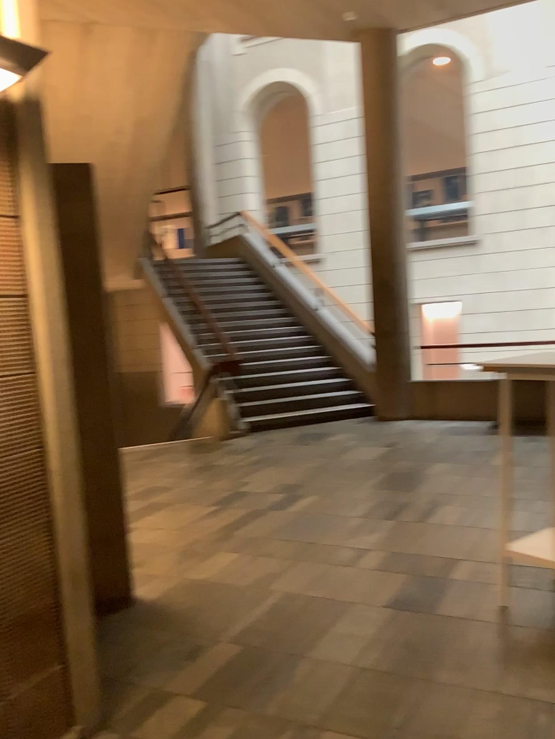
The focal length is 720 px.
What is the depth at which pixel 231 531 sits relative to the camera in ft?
15.8

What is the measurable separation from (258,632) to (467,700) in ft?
3.36

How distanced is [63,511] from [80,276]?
1409 millimetres

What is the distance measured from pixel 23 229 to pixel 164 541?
2821 mm

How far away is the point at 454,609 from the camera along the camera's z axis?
3.37m

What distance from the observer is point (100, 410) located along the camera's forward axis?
364 cm

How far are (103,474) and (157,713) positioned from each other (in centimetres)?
135

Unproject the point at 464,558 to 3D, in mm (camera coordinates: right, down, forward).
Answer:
(1052, 1069, 4014)

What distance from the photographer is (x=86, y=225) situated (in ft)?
11.7

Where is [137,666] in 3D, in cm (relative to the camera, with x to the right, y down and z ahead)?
(-59, 126, 300)

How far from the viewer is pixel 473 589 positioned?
359cm

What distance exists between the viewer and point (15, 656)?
227cm

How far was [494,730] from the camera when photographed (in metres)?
2.41

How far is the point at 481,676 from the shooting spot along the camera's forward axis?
276cm

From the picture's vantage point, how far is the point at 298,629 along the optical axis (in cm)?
327

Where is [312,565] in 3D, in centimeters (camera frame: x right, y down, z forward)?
(20, 112, 408)
